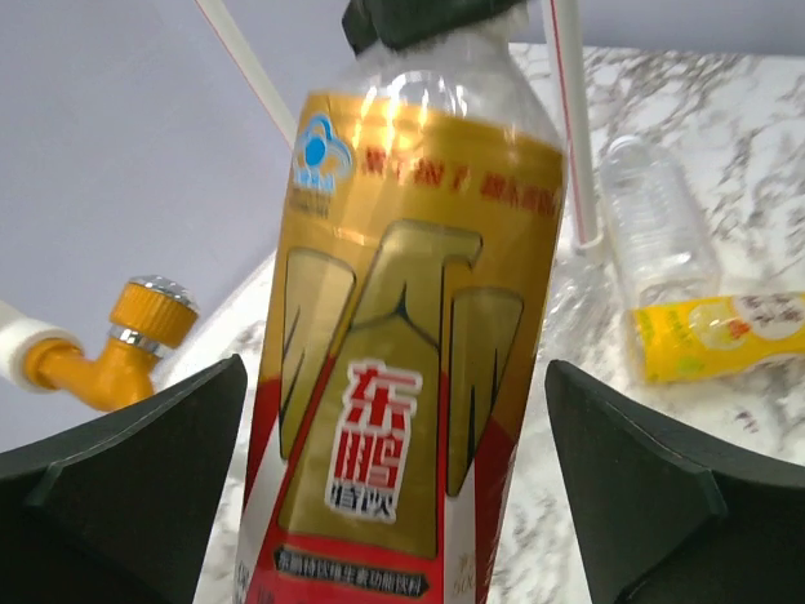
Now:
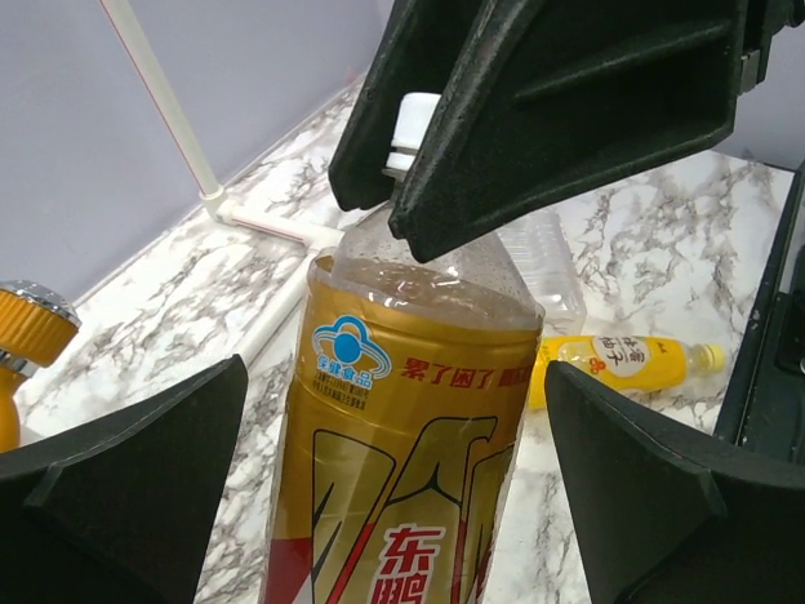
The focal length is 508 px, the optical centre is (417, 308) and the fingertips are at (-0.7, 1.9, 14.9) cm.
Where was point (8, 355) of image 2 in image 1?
[144, 338]
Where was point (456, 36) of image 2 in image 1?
out of view
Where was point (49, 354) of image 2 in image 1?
[174, 337]
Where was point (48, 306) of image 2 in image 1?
[170, 295]
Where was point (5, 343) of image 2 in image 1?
[140, 328]
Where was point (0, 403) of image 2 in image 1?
[139, 382]
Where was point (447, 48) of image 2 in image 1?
out of view
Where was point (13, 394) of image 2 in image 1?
[150, 373]
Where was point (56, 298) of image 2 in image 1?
[178, 288]
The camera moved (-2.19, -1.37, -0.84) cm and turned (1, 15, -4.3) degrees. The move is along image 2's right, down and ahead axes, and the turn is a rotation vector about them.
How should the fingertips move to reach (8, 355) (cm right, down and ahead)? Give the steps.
Match in image 1: (144, 338)
Lens distortion: small
With the camera's turn undone = (144, 338) rotated by (-1, -15, 4.3) degrees = (-64, 324)
Parallax in x = -64 − 8 = -72 px
Pixels from centre = -64 − 417 = -481 px
Depth = (focal length × move right − pixels from centre × move ahead) / parallax = (508 × (-2.19) − (-481) × (-0.84)) / (-72) = (-1112.52 − 404.04) / (-72) = -1516.56 / (-72) = 21.1 cm
Right of the camera ≈ -17.3 cm
Down from the camera ≈ 2.0 cm
Offset = (right, down, depth) − fingertips = (-17.3, 2.0, 21.1) − (-0.7, 1.9, 14.9) = (-16.6, 0.1, 6.2) cm
Would closing now pinch that exact spot? no
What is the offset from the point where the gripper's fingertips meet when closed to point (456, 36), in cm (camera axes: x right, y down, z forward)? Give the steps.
Match in image 1: out of view, so can't triangulate
Estimated depth ≈ 13.0 cm
Right of the camera = (x − centre x) × depth / focal length = (456 − 417) × 13.0 / 508 = 1.0 cm
Down from the camera = (y − centre y) × depth / focal length = (36 − 308) × 13.0 / 508 = -7.0 cm
Offset = (right, down, depth) − fingertips = (1.0, -7.0, 13.0) − (-0.7, 1.9, 14.9) = (1.7, -8.9, -1.9) cm
Would closing now pinch that exact spot? no
